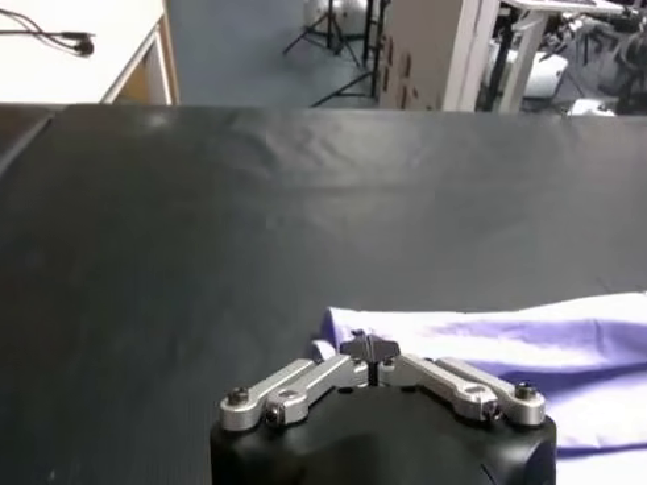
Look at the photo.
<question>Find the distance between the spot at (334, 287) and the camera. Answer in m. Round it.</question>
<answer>0.35</answer>
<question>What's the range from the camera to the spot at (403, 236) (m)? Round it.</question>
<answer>0.40</answer>
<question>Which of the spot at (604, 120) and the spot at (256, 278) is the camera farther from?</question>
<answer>spot at (604, 120)</answer>
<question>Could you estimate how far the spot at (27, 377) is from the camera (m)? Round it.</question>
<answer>0.28</answer>
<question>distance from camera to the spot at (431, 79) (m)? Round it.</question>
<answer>1.41</answer>
